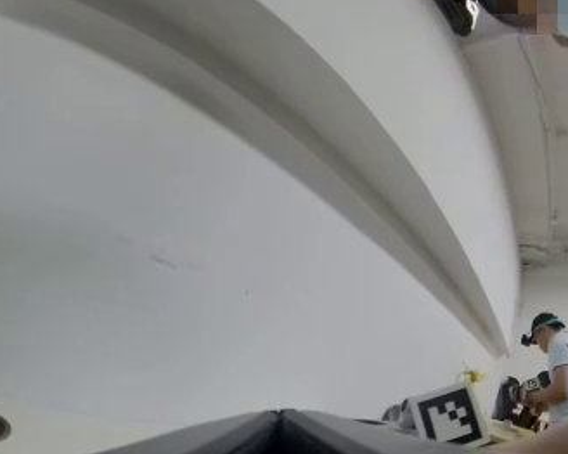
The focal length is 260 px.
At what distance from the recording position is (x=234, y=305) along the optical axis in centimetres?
49.1

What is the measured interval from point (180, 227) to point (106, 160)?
0.170 m

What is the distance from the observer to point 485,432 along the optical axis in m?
0.165

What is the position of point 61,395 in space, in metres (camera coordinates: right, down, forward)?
(-0.351, 0.246, 0.270)

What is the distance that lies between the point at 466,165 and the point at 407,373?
0.926 meters

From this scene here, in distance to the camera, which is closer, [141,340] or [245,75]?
[141,340]

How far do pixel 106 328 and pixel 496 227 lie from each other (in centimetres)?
190.0

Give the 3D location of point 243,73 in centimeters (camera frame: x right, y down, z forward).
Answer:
(-8.7, -35.1, 57.3)

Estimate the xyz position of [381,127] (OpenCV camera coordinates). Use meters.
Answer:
(0.224, -0.236, 0.596)

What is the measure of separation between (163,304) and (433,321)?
1.206 metres

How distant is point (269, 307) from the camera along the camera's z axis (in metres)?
0.540

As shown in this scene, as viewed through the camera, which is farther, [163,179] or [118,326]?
[163,179]

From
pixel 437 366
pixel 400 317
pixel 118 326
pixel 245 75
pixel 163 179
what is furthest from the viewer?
pixel 437 366

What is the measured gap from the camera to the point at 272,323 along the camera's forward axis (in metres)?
0.540

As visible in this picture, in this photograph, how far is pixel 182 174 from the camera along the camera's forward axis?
464 millimetres

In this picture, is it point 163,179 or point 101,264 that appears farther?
point 163,179

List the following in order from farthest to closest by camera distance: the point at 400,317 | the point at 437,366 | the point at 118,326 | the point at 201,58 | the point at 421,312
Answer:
the point at 437,366, the point at 421,312, the point at 400,317, the point at 201,58, the point at 118,326

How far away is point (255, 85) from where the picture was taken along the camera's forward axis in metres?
0.591

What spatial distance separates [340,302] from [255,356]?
0.958 ft

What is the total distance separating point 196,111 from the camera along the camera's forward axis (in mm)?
497

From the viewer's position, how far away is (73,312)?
315 millimetres

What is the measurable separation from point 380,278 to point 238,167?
0.570 metres

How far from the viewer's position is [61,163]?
338 millimetres
